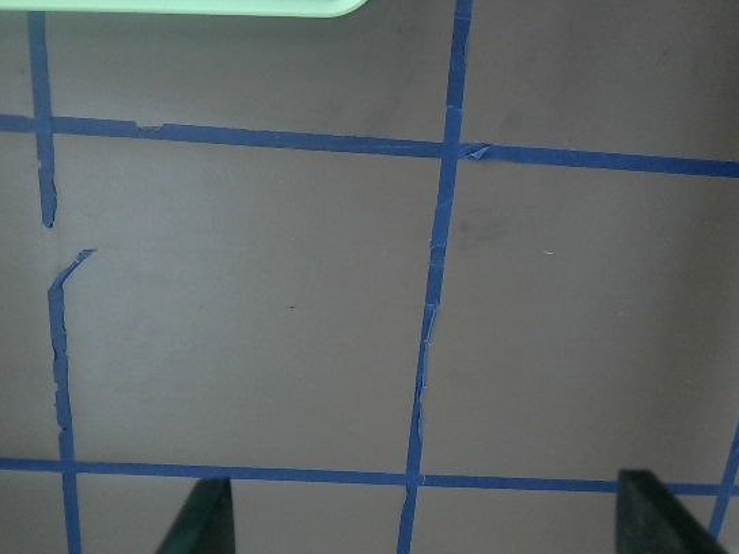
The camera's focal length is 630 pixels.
[request] Based on this photo, what's the distance between the spot at pixel column 554, row 274 and the spot at pixel column 196, row 338 in m?
[reply] 0.239 m
[request] How far back from the lens is the spot at pixel column 580, row 78 in m?
[reply] 0.372 m
[request] Has the spot at pixel column 631, row 209 got more than 0.2 m of space between it and the camera?
[reply] yes
[request] For this image, determine the depth of the spot at pixel column 379, row 352. Report lengths in m.
[reply] 0.425 m
[request] Report the depth value at the spot at pixel column 22, row 371. Report lengths in m.
[reply] 0.419 m
